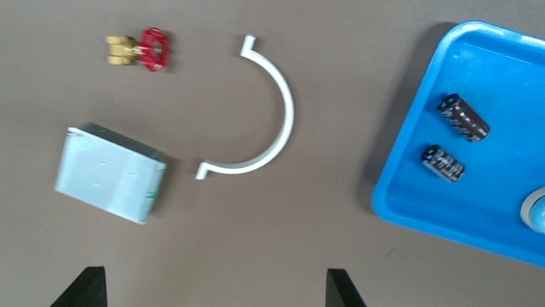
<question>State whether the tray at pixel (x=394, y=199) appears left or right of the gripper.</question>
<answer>right</answer>
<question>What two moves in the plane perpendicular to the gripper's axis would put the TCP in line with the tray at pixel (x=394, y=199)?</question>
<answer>0.222 m to the right and 0.040 m down</answer>
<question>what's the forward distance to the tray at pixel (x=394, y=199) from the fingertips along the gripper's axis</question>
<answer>0.346 m</answer>
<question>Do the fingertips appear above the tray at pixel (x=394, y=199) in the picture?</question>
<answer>no</answer>
